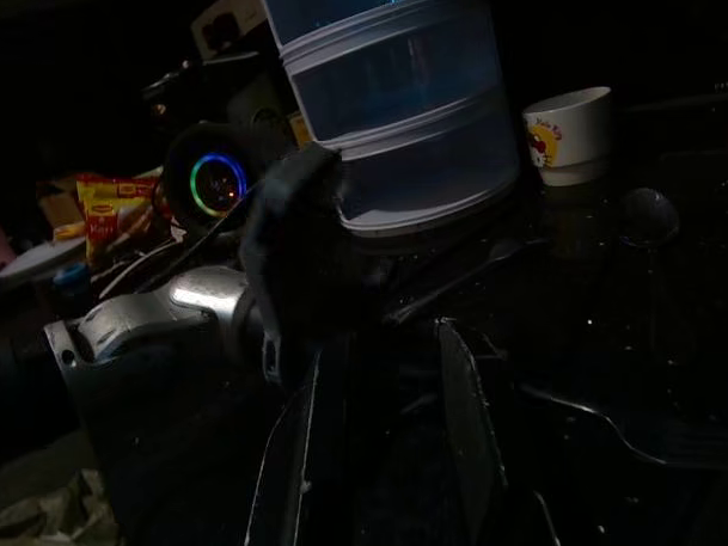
Is the surface at 434,308 nearer to the camera than the surface at 708,509, or the other way round?
The surface at 708,509
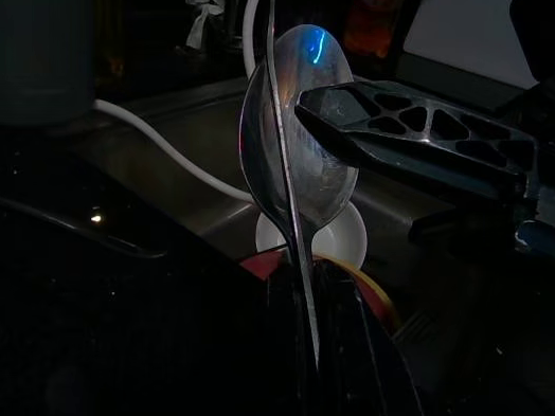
Is the surface at 248,15 nearer to the camera than the surface at 59,245, or the other way round?
The surface at 59,245
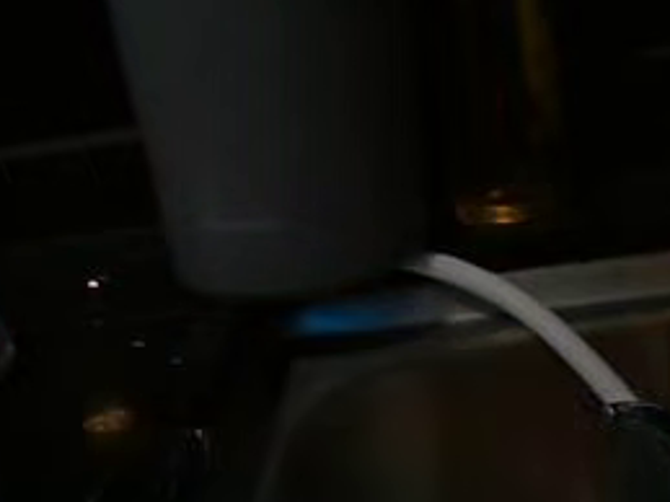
Is the surface at 397,469 nearer to the camera than the surface at 560,203, or the other way round?
The surface at 397,469
